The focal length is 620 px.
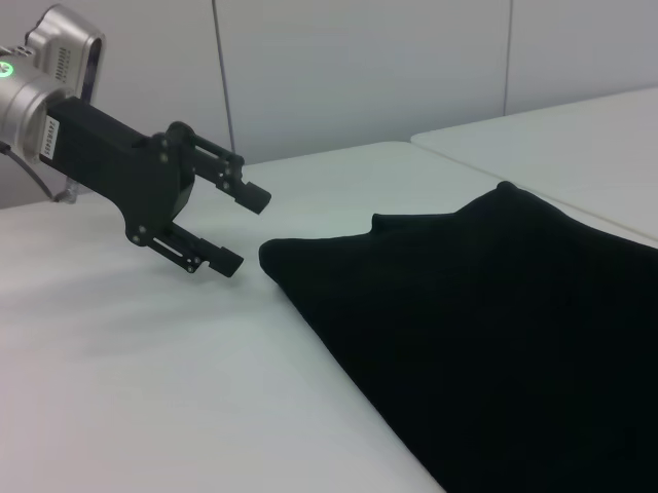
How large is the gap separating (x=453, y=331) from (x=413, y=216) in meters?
0.18

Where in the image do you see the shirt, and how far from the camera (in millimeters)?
(483, 329), 372 millimeters

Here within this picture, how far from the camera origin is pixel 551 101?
908 millimetres

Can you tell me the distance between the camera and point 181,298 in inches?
17.16

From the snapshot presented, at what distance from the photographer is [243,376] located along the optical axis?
34.8 centimetres

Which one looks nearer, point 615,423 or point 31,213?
point 615,423

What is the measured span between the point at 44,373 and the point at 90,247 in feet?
0.60

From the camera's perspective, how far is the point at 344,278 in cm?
43.3

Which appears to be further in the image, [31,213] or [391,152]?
[391,152]

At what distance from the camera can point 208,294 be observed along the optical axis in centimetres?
43.8

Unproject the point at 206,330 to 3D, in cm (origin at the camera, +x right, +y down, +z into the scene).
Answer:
(-8.2, 5.2, 39.5)

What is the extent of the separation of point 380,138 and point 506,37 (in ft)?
0.70

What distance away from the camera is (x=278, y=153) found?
78.1 centimetres

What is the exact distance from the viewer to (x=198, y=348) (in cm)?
37.6

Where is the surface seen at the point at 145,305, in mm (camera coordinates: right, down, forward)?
(-130, 40, 430)

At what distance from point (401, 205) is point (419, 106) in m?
0.30

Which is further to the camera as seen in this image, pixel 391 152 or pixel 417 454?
pixel 391 152

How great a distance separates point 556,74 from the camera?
2.925 ft
